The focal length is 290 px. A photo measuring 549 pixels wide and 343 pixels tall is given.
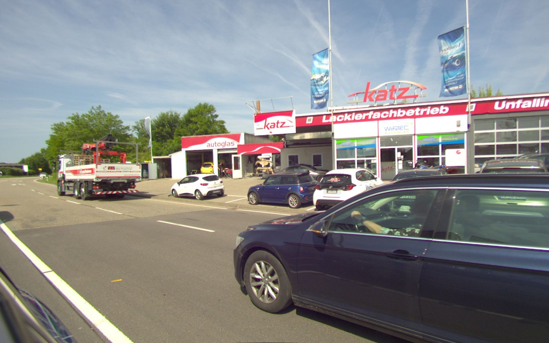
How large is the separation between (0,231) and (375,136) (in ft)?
57.6

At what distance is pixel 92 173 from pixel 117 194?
2020mm

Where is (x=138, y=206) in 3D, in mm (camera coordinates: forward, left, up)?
(13987, 6444, -1730)

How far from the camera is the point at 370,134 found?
58.6 ft

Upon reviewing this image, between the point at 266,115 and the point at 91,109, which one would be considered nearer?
the point at 266,115

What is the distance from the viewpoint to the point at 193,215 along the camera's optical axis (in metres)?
10.6

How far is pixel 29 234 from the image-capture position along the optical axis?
23.8 ft

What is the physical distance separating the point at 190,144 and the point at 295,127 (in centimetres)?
1756

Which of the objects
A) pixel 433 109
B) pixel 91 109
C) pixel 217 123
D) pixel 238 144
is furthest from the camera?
pixel 91 109

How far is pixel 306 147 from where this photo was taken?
89.9 feet

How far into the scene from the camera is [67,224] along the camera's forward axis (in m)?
8.85

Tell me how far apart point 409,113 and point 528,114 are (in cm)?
588

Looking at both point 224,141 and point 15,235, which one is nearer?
point 15,235

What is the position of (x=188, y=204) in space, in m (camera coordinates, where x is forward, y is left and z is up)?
(14.91, 4.26, -1.71)

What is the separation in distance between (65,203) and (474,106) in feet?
77.6

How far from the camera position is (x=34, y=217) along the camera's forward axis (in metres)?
10.4

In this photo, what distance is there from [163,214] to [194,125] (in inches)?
1390

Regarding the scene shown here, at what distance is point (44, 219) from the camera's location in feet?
32.7

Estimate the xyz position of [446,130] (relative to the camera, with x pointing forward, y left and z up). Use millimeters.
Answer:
(16585, -10241, 2276)

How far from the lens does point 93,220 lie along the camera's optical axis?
31.4 ft

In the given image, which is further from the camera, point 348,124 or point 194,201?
point 348,124

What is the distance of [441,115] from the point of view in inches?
654

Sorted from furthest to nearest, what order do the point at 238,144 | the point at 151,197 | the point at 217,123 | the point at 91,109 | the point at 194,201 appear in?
the point at 91,109
the point at 217,123
the point at 238,144
the point at 151,197
the point at 194,201
